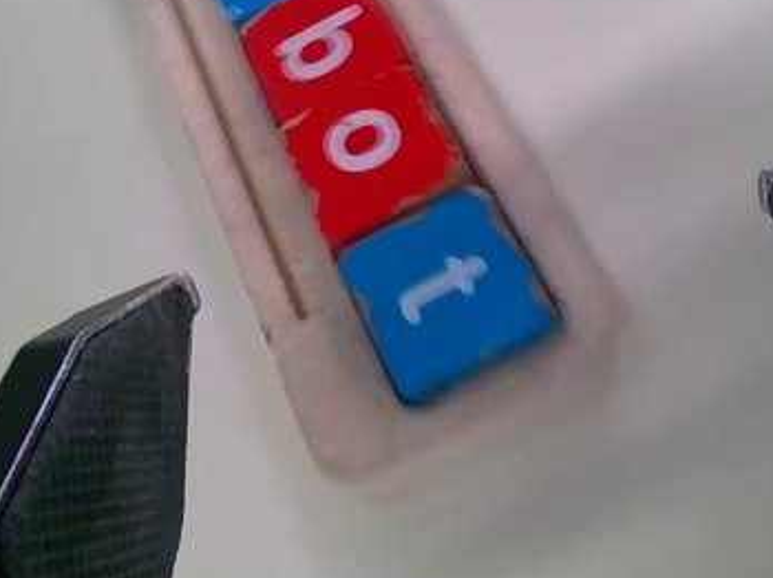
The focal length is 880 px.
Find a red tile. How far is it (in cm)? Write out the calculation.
Position in the image: (327, 38)
Edge pixels: (256, 73), (385, 10)
Size in pixels = √((385 − 256)² + (73 − 10)²) = 144 px
Real size ≈ 3.0 cm
Distance = focal length × real size ÷ size in pixels = 880 × 3.0 ÷ 144 = 18.3 cm
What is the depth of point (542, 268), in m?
0.16
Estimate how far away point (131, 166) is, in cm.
18.5
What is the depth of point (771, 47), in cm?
17.4
